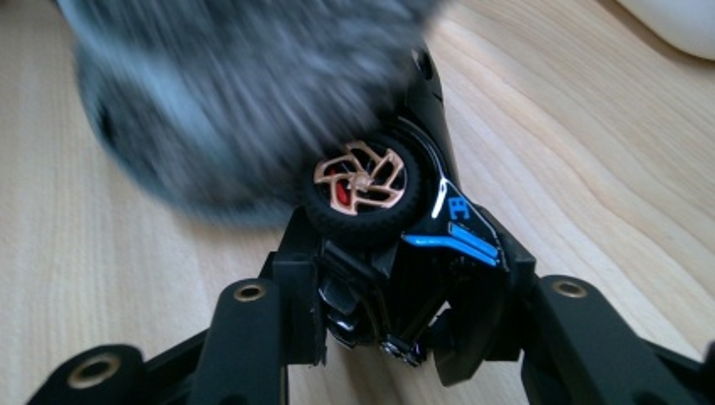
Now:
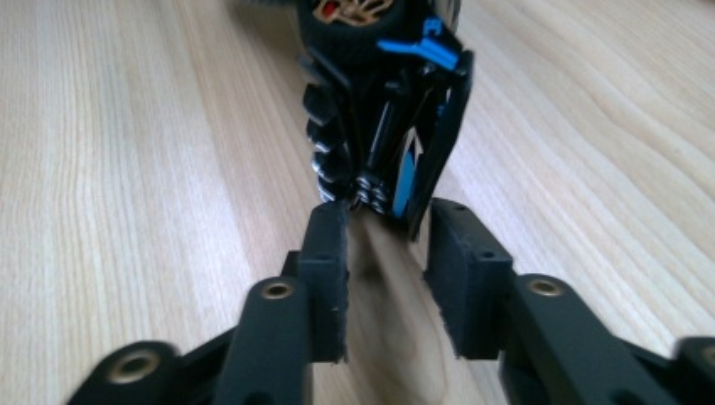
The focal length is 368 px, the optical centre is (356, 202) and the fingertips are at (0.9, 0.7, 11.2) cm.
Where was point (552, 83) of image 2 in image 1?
[540, 163]
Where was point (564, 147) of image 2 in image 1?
[553, 235]
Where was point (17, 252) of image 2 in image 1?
out of view
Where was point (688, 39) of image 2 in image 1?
[674, 111]
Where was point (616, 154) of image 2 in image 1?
[606, 241]
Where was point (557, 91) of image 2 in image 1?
[545, 172]
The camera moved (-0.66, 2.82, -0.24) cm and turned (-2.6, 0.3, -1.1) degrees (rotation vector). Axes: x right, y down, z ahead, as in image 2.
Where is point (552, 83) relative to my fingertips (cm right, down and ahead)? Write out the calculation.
Same point in image 1: (540, 163)
Lens distortion: small
Corrected for the turn = (540, 163) rotated by (2.6, -0.3, 1.1) degrees = (540, 150)
Disparity in y = 150 − 83 = 67 px
Pixels from centre = 150 − 202 = -52 px
Depth = (focal length × move down − pixels from centre × move ahead) / disparity = (368 × 2.82 − (-52) × (-0.24)) / 67 = (1037.76 − 12.48) / 67 = 1025.28 / 67 = 15.3 cm
Right of the camera = (x − centre x) × depth / focal length = (552 − 356) × 15.3 / 368 = 8.1 cm
Down from the camera = (y − centre y) × depth / focal length = (83 − 202) × 15.3 / 368 = -4.9 cm
From the fingertips = (right, down, depth) − fingertips = (8.1, -4.9, 15.3) − (0.9, 0.7, 11.2) = (7.2, -5.6, 4.1) cm
Between the fingers? no
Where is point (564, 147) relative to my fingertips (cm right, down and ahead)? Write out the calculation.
Same point in image 1: (553, 235)
Lens distortion: small
Corrected for the turn = (553, 235) rotated by (2.6, -0.3, 1.1) degrees = (549, 222)
Disparity in y = 222 − 147 = 75 px
Pixels from centre = 222 − 202 = 20 px
Depth = (focal length × move down − pixels from centre × move ahead) / disparity = (368 × 2.82 − 20 × (-0.24)) / 75 = (1037.76 − (-4.8)) / 75 = 1042.56 / 75 = 13.9 cm
Right of the camera = (x − centre x) × depth / focal length = (564 − 356) × 13.9 / 368 = 7.9 cm
Down from the camera = (y − centre y) × depth / focal length = (147 − 202) × 13.9 / 368 = -2.1 cm
From the fingertips = (right, down, depth) − fingertips = (7.9, -2.1, 13.9) − (0.9, 0.7, 11.2) = (7.0, -2.8, 2.7) cm
Between the fingers? no
